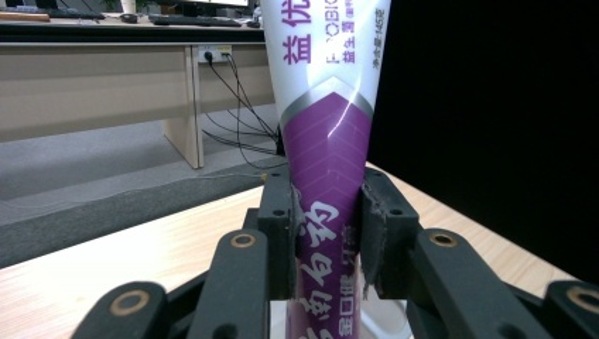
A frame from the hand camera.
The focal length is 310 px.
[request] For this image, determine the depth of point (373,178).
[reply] 9.8 cm.
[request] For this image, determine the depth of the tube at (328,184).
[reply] 9.0 cm.
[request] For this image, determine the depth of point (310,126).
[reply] 8.9 cm.
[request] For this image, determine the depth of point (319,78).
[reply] 8.6 cm.
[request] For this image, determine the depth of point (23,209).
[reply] 130.8 cm.
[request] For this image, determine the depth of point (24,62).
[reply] 111.7 cm.
